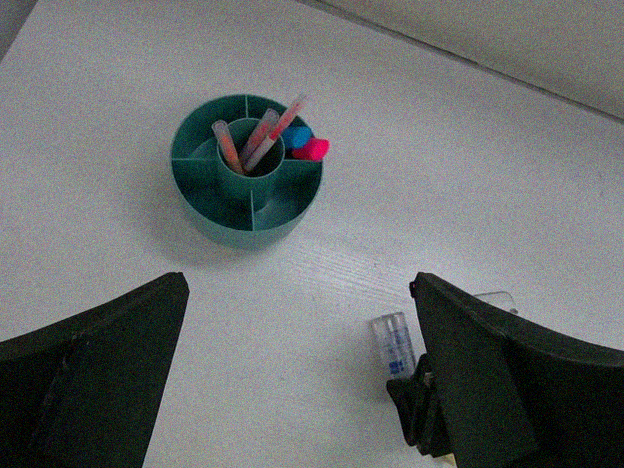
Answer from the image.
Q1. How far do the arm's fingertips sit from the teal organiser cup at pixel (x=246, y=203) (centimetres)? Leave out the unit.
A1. 25.5

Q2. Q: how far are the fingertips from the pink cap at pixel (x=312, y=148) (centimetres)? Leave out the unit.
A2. 24.3

